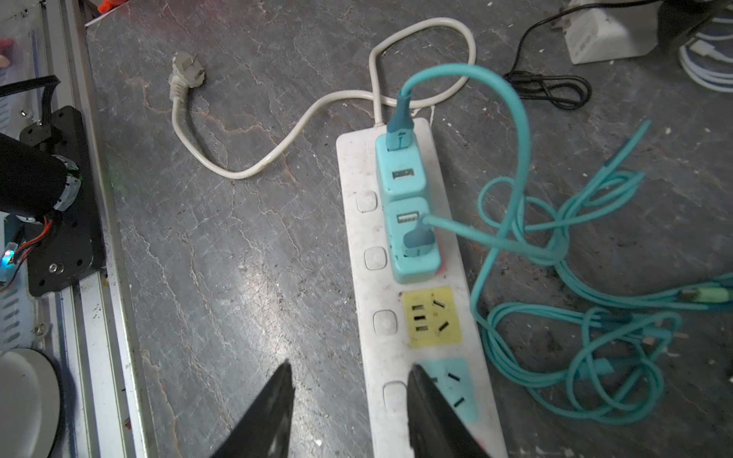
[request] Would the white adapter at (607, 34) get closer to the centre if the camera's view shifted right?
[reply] Yes
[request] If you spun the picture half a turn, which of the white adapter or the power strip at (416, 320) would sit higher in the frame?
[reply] The power strip
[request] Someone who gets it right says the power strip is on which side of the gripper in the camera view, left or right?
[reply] Right
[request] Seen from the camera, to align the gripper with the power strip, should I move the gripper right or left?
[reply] Right
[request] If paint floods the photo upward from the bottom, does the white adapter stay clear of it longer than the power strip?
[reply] Yes
